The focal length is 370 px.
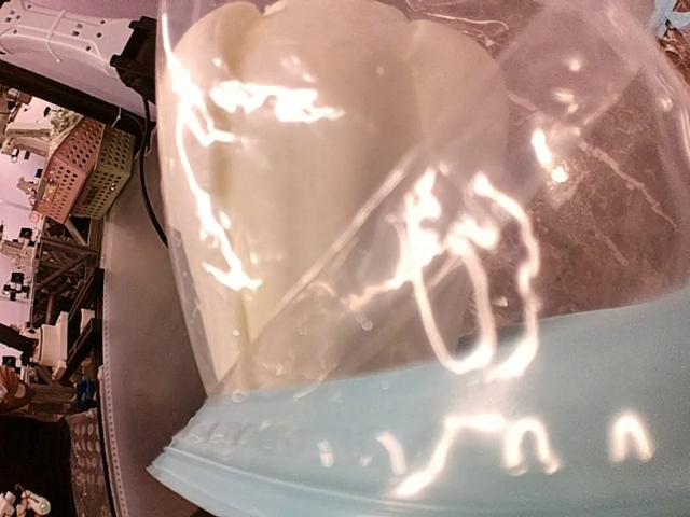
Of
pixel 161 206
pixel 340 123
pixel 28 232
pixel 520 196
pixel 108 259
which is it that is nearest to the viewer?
pixel 520 196

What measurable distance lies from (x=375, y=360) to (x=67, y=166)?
65.3 cm

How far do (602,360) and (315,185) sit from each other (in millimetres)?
195

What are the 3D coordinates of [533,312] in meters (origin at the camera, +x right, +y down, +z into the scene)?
(0.099, 0.027, 0.166)

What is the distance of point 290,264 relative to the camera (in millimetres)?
243

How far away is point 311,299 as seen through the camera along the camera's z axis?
244 mm

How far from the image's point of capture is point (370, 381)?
0.710ft

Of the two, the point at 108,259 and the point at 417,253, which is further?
the point at 108,259

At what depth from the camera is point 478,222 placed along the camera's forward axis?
0.195 meters

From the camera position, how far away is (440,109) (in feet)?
0.729

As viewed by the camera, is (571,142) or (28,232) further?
(28,232)

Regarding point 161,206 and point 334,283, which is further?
point 161,206

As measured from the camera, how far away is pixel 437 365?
192 millimetres

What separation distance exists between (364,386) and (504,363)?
8.7 cm

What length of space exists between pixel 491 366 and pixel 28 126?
51.49 inches

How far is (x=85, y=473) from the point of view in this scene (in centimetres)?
59.1

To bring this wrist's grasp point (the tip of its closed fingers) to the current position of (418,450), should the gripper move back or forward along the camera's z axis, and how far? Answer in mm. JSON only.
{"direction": "forward", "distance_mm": 85}

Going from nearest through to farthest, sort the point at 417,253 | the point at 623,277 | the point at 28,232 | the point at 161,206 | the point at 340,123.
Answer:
the point at 623,277 → the point at 417,253 → the point at 340,123 → the point at 161,206 → the point at 28,232

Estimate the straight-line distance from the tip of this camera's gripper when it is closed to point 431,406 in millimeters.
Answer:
111

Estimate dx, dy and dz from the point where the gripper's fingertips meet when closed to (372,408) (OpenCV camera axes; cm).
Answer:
(2.2, 3.8, 11.6)

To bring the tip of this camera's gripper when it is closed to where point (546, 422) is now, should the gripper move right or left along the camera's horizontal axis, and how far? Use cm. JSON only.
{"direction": "right", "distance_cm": 10.0}

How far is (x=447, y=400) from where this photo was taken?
18.2cm

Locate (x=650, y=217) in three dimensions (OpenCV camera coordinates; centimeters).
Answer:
(15.3, -2.0, 13.3)

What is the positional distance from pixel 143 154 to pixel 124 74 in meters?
0.356

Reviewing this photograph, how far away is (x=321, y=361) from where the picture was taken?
0.778 ft

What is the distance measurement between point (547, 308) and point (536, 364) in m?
0.028

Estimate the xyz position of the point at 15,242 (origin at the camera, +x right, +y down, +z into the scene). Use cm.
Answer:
(-287.8, -14.6, 246.2)
